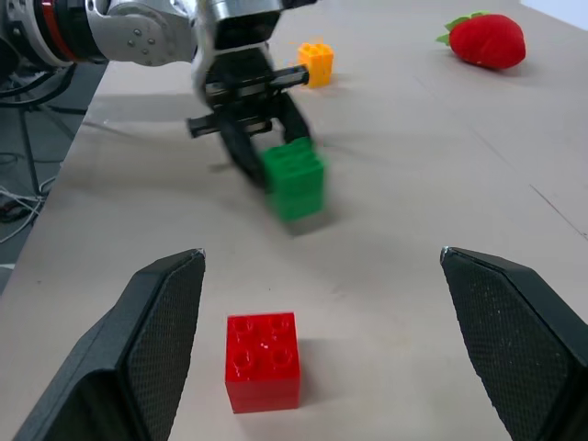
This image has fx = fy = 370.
Tell me the width of the red cube in the real world.
3.0 cm

Work out how long the red cube is.
4.4 cm

